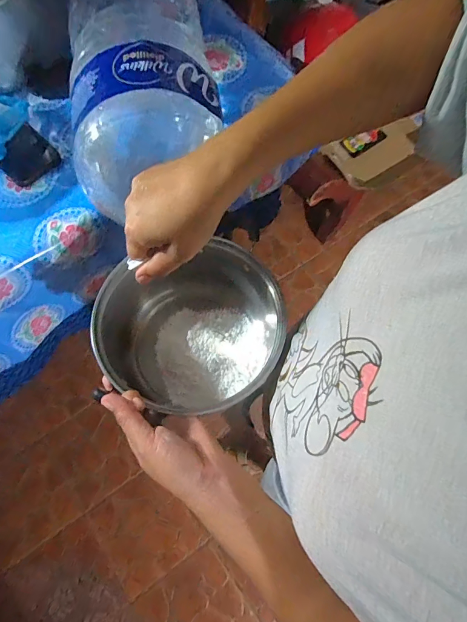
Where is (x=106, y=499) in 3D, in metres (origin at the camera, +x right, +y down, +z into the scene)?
(-0.431, 0.637, 1.146)

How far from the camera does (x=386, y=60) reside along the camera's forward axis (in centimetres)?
28.9

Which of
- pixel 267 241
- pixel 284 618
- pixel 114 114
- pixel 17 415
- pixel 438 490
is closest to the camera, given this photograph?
pixel 438 490

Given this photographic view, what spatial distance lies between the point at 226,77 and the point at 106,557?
1298 millimetres

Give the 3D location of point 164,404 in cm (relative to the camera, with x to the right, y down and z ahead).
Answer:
(-9.1, 12.2, 45.8)

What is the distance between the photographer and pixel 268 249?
150.9 centimetres

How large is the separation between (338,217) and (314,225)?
0.095m

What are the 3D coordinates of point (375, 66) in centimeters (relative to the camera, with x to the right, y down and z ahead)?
(9.9, -17.3, 28.5)

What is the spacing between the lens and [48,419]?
118.7 cm

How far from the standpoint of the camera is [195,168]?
11.23 inches

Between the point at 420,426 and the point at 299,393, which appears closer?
the point at 420,426

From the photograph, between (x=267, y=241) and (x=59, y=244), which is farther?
(x=267, y=241)

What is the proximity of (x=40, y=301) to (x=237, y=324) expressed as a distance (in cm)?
30.4

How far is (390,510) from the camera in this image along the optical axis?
0.192 metres

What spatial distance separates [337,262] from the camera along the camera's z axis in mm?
1488

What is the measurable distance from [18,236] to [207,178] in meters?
0.328

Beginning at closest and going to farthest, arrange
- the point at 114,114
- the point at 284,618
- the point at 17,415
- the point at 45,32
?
the point at 284,618 → the point at 114,114 → the point at 45,32 → the point at 17,415

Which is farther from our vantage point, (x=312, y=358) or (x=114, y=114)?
(x=114, y=114)

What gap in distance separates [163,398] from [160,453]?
181 mm

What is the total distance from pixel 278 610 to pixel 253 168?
1.171ft

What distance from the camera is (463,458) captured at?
175mm

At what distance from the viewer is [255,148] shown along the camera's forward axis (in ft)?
0.938

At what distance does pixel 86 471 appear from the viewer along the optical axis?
116.9 centimetres
